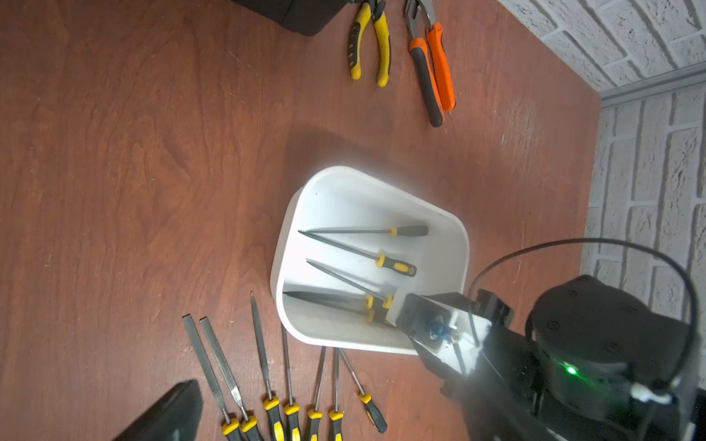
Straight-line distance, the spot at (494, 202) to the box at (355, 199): 11.5 inches.
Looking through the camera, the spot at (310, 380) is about 13.3 inches away.
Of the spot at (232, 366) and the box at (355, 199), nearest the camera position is the spot at (232, 366).
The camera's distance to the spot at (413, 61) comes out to 16.2 inches.
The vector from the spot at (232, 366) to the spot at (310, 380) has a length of 3.8 inches.
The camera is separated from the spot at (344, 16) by 13.8 inches.
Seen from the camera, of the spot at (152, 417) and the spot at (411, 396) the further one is the spot at (411, 396).
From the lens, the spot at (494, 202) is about 20.4 inches away.
